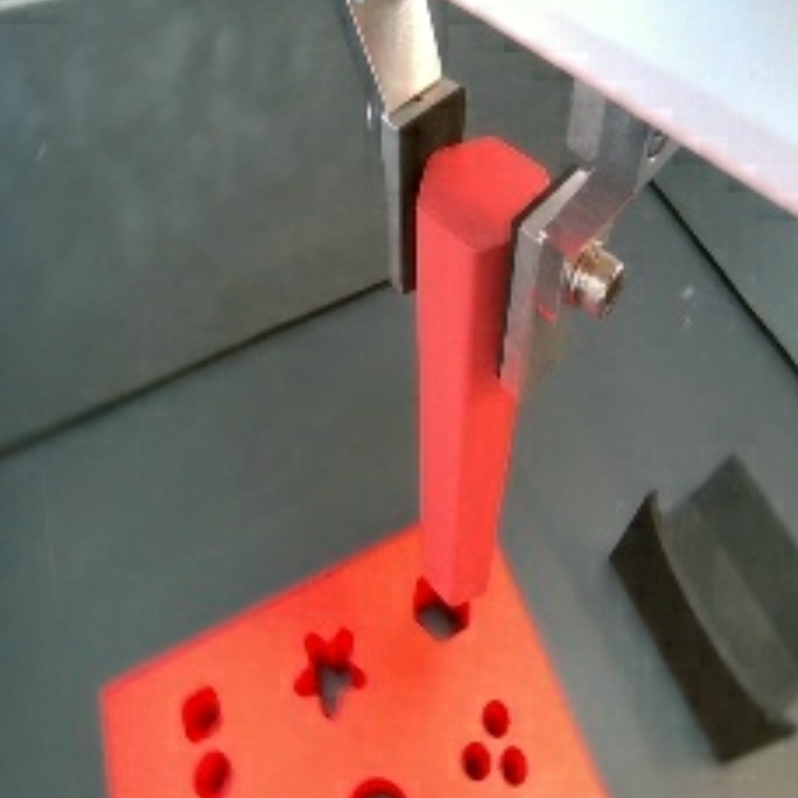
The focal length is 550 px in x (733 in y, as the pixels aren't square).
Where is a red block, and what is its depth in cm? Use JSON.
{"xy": [470, 197], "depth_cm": 13.3}
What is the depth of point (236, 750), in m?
0.284
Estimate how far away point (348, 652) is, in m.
0.325
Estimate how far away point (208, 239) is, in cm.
42.3
